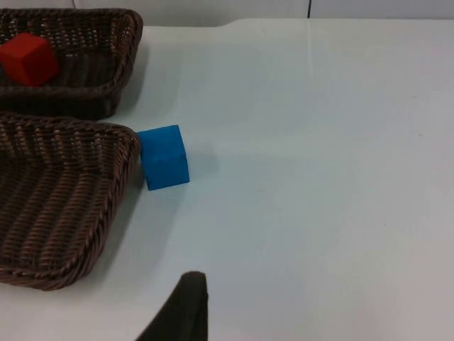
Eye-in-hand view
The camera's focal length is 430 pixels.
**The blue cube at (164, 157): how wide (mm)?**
Something like 49 millimeters.

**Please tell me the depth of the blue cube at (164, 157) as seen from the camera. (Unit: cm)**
Its depth is about 46.6 centimeters.

